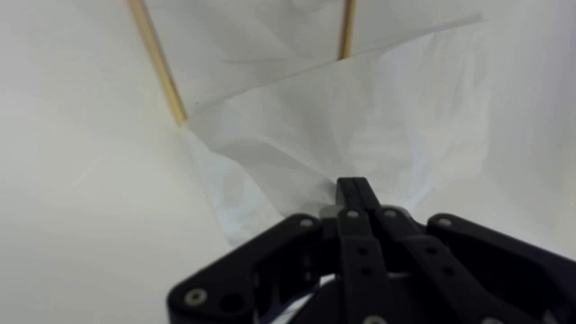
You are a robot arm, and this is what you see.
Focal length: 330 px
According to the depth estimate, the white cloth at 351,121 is 9 inches from the camera.
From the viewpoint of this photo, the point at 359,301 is 3 inches away.
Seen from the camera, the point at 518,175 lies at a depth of 11 inches.
